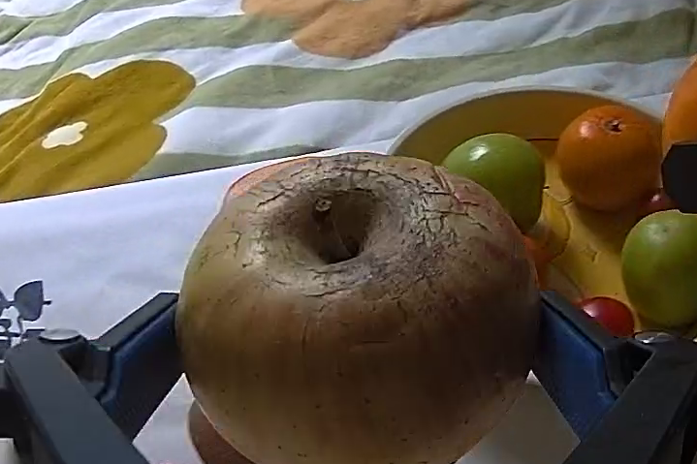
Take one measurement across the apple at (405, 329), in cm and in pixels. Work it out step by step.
Physical size: about 6.5 cm
Edges: (178, 301), (536, 346)
Size in the image = sqrt((536 - 178)^2 + (346 - 301)^2) = 361 px
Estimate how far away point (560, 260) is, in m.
0.357
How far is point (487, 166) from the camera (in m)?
0.346
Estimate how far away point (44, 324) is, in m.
0.346
